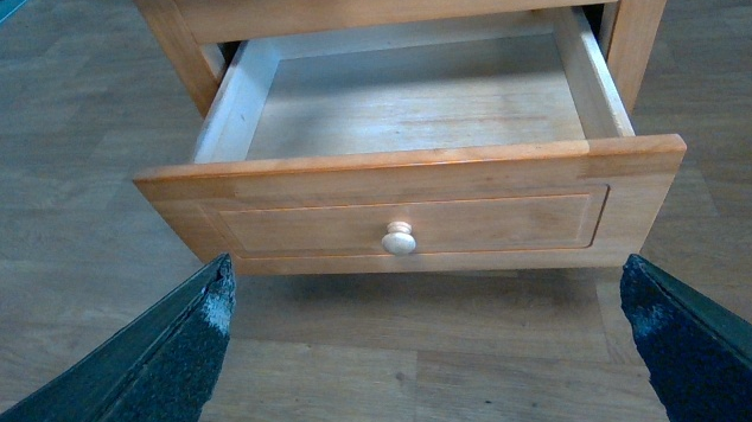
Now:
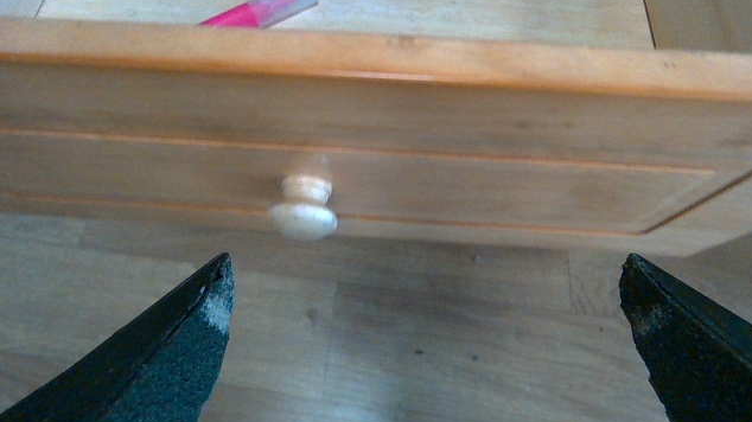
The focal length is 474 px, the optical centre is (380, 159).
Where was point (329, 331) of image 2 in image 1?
[414, 389]
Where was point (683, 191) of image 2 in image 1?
[584, 209]
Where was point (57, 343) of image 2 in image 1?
[211, 409]
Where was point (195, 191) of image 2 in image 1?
[342, 240]
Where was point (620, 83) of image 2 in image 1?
[518, 156]
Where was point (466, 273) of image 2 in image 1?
[519, 336]
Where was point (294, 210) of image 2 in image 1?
[394, 235]
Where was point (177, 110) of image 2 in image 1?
[348, 189]
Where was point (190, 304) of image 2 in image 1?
on the gripper
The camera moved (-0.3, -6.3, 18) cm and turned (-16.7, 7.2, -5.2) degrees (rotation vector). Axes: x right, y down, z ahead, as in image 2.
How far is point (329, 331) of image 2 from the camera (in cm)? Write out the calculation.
Same point in image 1: (414, 389)
Lens distortion: small
With the camera's turn undone = (414, 389) rotated by (16.7, -7.2, 5.2) degrees = (340, 235)
Shift in y = 235 - 331 = -96 px
Pixels from centre = 235 - 159 = 76 px
Depth = (focal length × move down - pixels from centre × move ahead) / shift = (474 × (-6.3) - 76 × 18) / (-96) = (-2986.2 - 1368) / (-96) = -4354.2 / (-96) = 45.4 cm
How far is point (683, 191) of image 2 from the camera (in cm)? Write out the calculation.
Same point in image 1: (584, 209)
Lens distortion: small
With the camera's turn undone = (584, 209) rotated by (16.7, -7.2, 5.2) degrees = (519, 86)
Shift in x = 519 - 683 = -164 px
Pixels from centre = 519 - 380 = 139 px
Depth = (focal length × move right - pixels from centre × move ahead) / shift = (474 × (-0.3) - 139 × 18) / (-164) = (-142.2 - 2502) / (-164) = -2644.2 / (-164) = 16.1 cm
